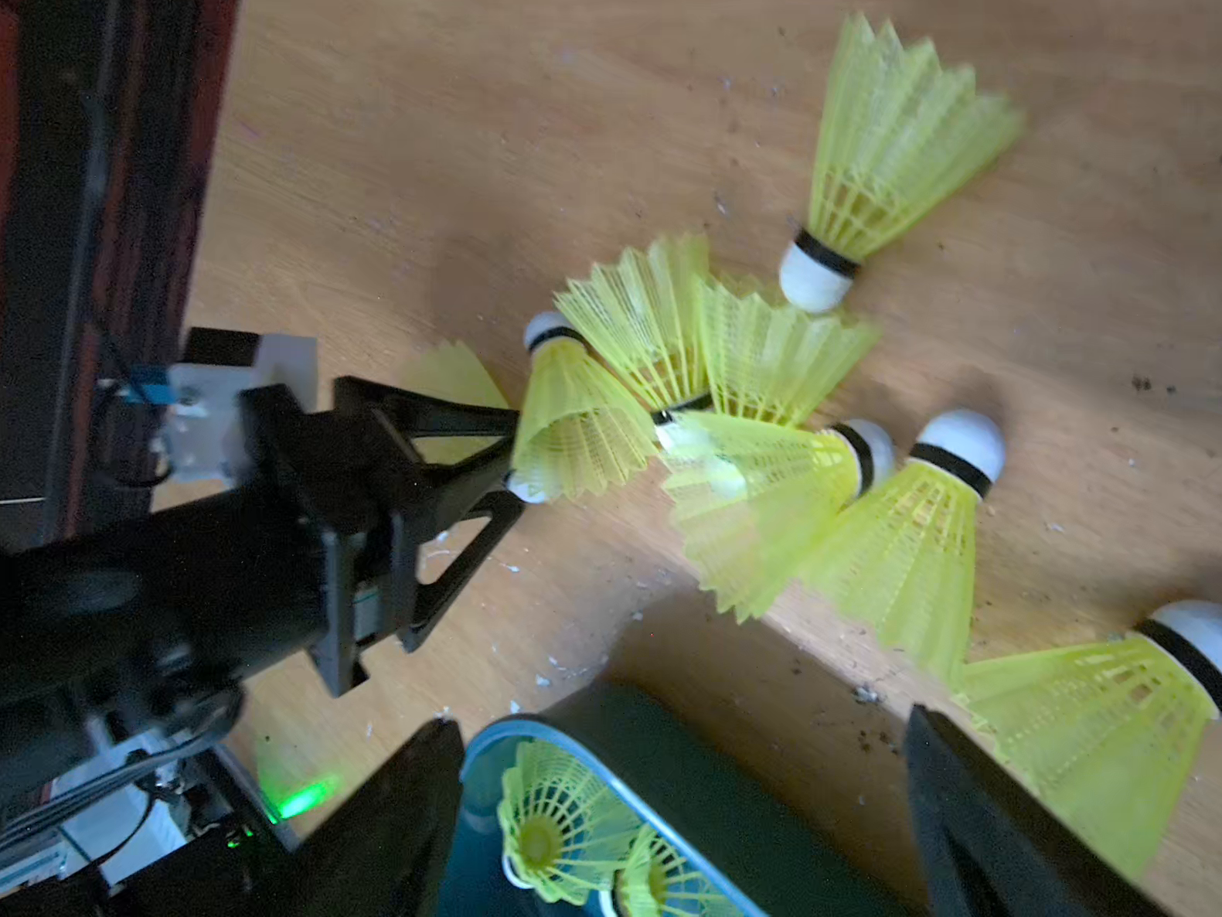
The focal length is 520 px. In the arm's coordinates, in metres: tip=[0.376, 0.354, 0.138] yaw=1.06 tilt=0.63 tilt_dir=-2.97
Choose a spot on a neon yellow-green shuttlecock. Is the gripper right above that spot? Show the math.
Neon yellow-green shuttlecock: pixel (633, 309)
Where the gripper would land: (798, 588)
Offset right in the image ≈ -0.053 m
Offset up in the image ≈ 0.100 m
Image right, in the arm's axes = (cos(yaw), sin(yaw)) = (cos(1.06), sin(1.06)) = (0.489, 0.872)
Image up, in the arm's axes = (-sin(yaw), cos(yaw)) = (-0.872, 0.489)
Move = offset right * image right + offset up * image up = -0.053 * (0.489, 0.872) + 0.100 * (-0.872, 0.489) = (-0.113, 0.003) m
New position = tip + move = (0.376, 0.354) + (-0.113, 0.003) = (0.263, 0.357) m
Distance to move = sqrt((-0.113)^2 + 0.003^2) = 0.113 m
Lined up (within 0.02 m)? 0.113 >= 0.02, so no
